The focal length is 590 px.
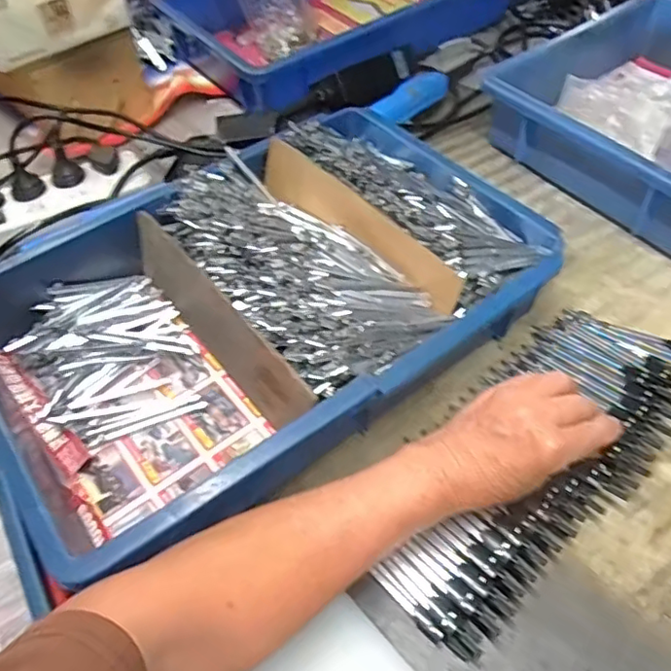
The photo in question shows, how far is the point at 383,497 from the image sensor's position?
336 millimetres

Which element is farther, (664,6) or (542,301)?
(664,6)

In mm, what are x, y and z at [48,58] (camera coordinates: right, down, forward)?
(-307, -294, 644)

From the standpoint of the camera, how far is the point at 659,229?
0.534 meters

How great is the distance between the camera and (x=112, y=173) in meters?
0.628

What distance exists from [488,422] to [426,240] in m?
0.168

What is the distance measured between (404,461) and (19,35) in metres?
0.580

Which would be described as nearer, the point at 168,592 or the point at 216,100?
the point at 168,592

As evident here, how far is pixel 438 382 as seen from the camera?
47.7cm

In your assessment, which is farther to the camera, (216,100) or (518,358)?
(216,100)

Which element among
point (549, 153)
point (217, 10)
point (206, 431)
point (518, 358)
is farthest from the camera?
point (217, 10)

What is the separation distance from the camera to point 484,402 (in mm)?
373

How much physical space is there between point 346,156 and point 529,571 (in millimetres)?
356

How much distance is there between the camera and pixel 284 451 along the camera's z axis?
1.182ft

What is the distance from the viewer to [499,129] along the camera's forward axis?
63.2 cm

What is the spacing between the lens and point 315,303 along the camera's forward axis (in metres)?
0.427

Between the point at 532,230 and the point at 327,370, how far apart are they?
217 millimetres

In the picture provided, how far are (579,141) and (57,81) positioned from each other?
554 millimetres

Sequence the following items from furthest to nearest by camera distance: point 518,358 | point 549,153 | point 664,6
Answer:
point 664,6 > point 549,153 > point 518,358

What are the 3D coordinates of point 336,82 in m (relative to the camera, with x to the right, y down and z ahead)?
(0.002, -0.284, 0.679)

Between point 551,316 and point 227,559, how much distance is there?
0.353m

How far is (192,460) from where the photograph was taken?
434 millimetres

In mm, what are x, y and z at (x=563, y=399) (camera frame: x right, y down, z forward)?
(141, 40, 365)
